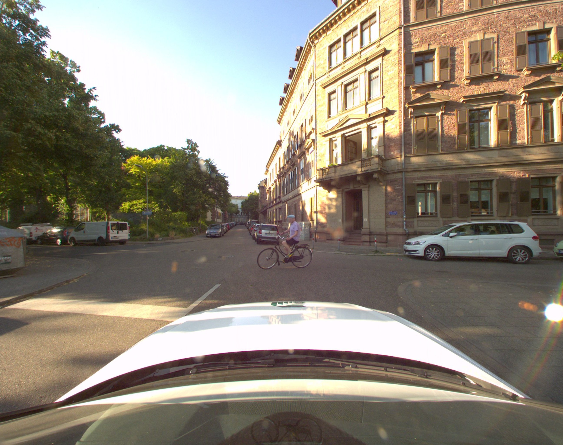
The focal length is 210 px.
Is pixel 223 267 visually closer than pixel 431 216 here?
Yes

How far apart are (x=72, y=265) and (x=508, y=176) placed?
2120 centimetres

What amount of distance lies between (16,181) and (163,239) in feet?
37.9

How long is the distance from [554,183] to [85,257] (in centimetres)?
2433

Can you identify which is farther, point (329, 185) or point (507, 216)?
point (329, 185)

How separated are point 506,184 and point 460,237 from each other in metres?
6.13

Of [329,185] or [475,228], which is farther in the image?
[329,185]

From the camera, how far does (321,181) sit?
15.5m

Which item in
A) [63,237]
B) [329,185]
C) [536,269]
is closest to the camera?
[536,269]

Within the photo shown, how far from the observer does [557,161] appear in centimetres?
1082

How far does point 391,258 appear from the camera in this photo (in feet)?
30.9

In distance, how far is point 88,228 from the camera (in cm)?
1700

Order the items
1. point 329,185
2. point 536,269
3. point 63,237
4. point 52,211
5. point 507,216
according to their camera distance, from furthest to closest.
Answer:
point 52,211 → point 63,237 → point 329,185 → point 507,216 → point 536,269

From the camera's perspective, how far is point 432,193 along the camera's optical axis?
12949mm

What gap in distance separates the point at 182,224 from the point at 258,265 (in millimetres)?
25174

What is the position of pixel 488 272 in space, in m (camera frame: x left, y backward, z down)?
(-6.29, -6.53, 1.55)

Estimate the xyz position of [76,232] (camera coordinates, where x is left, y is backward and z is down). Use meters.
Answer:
(17.21, -17.33, 0.88)

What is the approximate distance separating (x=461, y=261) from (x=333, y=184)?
8469 millimetres

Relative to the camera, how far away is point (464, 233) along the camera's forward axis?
30.2 ft

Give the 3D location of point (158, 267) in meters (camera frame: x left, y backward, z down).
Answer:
(4.52, -7.49, 1.61)

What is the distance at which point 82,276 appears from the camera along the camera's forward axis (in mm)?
6428

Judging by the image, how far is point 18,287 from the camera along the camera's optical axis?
204 inches

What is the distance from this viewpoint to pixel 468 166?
1175 centimetres
